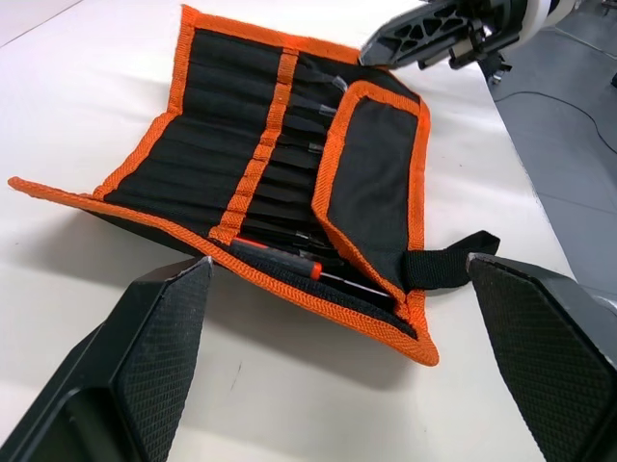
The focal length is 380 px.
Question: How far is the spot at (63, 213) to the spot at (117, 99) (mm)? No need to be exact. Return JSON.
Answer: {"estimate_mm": 109}

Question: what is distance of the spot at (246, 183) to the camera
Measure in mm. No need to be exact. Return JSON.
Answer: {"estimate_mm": 207}

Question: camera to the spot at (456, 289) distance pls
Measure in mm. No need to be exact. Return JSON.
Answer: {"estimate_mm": 188}

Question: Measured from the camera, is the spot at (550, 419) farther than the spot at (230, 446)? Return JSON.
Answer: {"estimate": false}

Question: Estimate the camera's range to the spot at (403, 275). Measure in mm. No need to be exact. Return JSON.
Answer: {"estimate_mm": 183}

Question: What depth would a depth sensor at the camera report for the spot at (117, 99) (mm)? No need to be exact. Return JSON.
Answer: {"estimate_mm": 252}

